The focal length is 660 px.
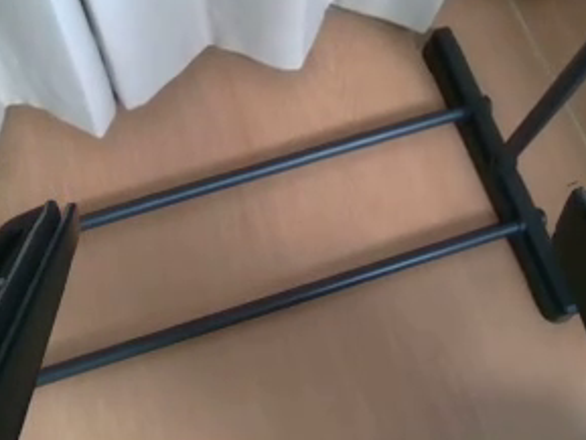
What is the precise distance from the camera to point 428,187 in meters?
0.86

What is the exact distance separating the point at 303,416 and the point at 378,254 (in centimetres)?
21.8

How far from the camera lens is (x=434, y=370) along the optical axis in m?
0.77

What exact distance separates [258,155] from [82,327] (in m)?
0.31

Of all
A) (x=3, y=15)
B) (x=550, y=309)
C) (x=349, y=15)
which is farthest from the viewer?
(x=349, y=15)

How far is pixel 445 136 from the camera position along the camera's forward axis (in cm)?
89.2

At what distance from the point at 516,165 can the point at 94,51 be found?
51.6cm

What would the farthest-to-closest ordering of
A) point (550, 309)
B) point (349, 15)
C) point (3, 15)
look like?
1. point (349, 15)
2. point (550, 309)
3. point (3, 15)

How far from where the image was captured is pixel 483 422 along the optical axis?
2.470 ft

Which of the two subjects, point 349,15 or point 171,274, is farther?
point 349,15

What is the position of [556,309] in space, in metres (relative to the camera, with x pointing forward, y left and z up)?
(0.790, -0.310, -0.106)

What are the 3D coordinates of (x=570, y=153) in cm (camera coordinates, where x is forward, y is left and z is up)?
(89.1, -36.5, 8.7)

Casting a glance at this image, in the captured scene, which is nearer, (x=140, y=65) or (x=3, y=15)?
(x=3, y=15)

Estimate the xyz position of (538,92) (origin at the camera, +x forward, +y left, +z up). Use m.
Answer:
(0.926, -0.334, 0.173)

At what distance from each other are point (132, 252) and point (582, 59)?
53.4 cm

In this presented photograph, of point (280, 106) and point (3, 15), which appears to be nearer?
point (3, 15)

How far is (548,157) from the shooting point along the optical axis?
88.6 cm

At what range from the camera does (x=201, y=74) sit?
91.3 cm

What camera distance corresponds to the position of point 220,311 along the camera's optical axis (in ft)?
2.58

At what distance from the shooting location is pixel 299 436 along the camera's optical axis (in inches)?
28.99

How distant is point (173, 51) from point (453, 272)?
44.3 cm

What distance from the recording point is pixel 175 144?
0.87 metres

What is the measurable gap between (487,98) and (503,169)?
10.5cm
